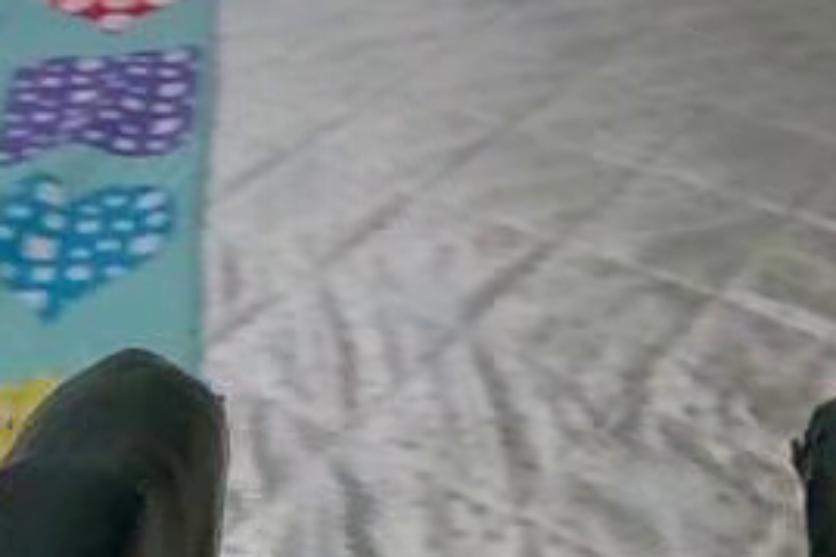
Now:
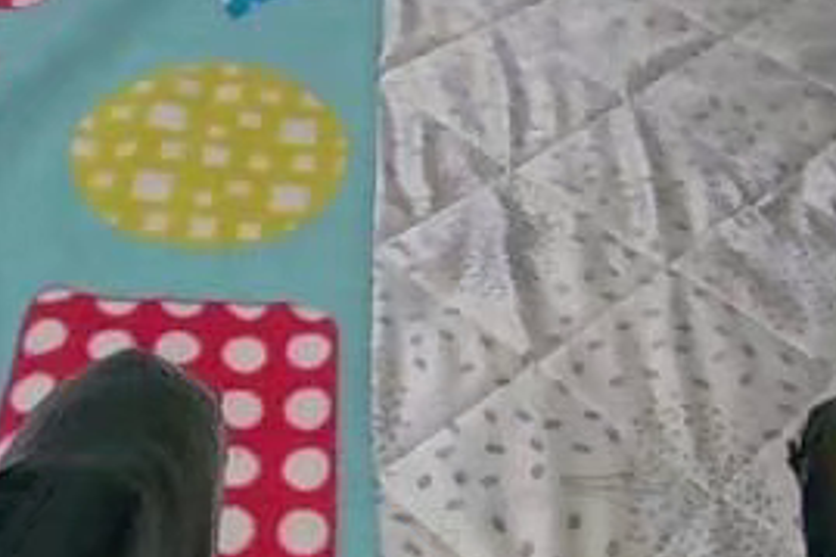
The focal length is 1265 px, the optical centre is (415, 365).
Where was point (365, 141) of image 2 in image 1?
hidden
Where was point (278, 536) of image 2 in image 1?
out of view
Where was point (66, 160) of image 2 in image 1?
out of view
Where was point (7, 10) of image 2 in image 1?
out of view
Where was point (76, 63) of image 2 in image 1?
out of view
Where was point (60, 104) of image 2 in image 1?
out of view
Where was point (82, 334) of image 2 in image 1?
out of view
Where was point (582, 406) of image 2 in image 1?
out of view
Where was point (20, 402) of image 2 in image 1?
out of view
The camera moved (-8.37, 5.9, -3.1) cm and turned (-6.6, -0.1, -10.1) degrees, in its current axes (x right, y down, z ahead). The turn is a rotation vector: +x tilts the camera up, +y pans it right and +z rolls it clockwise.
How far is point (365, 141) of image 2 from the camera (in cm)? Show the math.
Match in image 1: hidden, so can't triangulate
Estimated depth: about 65.4 cm
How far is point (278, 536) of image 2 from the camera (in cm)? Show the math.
Match in image 1: out of view, so can't triangulate
Estimated depth: about 49.2 cm
